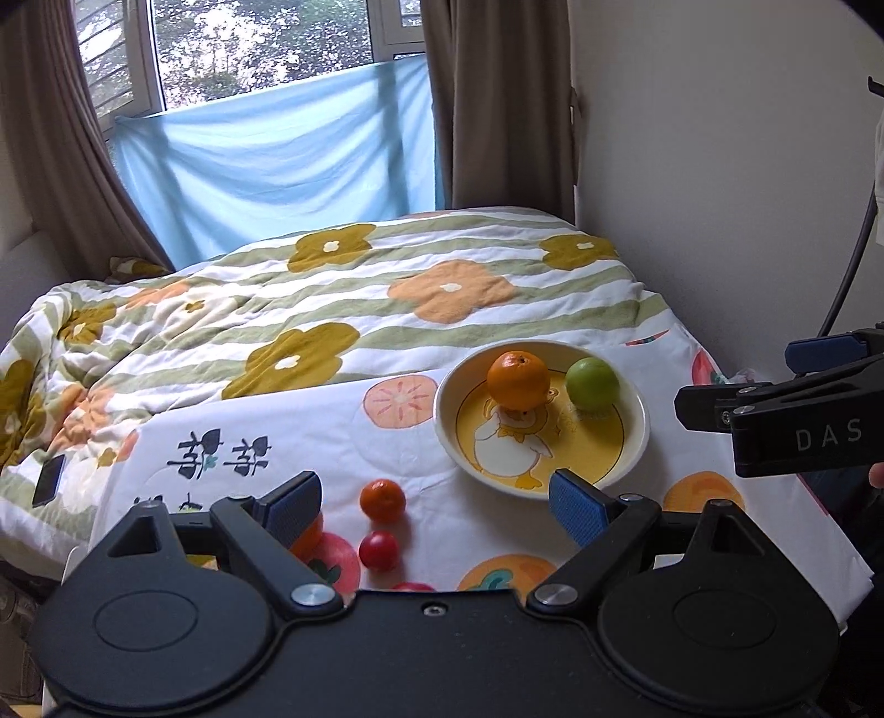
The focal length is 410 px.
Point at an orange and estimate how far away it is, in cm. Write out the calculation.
Position in the image: (517, 380)
Edges: (487, 381), (550, 381)
Apparent span = 550 - 487 = 63 px
Actual span ≈ 6.0 cm
Distance = focal length * actual span / apparent span = 410 * 6.0 / 63 = 39.0 cm
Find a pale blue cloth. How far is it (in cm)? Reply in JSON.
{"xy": [338, 148], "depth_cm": 136.2}
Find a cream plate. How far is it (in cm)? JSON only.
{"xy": [511, 452], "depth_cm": 36.3}
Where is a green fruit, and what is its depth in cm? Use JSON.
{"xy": [590, 382], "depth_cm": 36.4}
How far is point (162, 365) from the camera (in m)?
0.85
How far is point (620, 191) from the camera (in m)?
1.11
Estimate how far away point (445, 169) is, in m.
1.41
